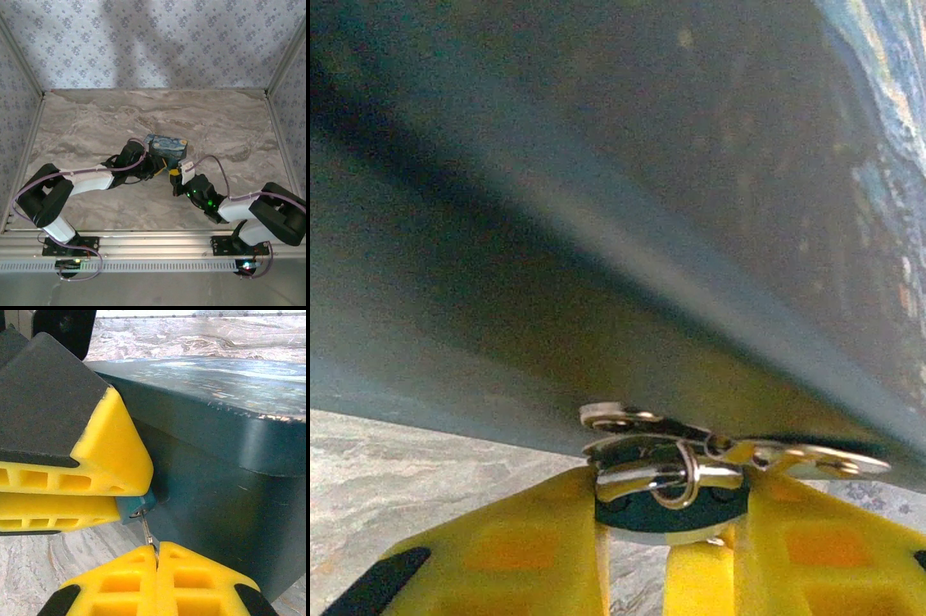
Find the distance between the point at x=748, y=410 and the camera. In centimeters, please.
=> 6.3 cm
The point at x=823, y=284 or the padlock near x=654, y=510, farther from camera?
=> the padlock near x=654, y=510
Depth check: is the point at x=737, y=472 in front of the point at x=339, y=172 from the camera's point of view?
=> nope
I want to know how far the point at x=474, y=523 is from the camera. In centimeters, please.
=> 7.2 cm
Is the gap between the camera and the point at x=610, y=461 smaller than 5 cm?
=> nope
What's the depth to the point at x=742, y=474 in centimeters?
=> 8.4 cm
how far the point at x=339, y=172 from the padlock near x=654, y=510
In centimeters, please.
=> 7.3 cm
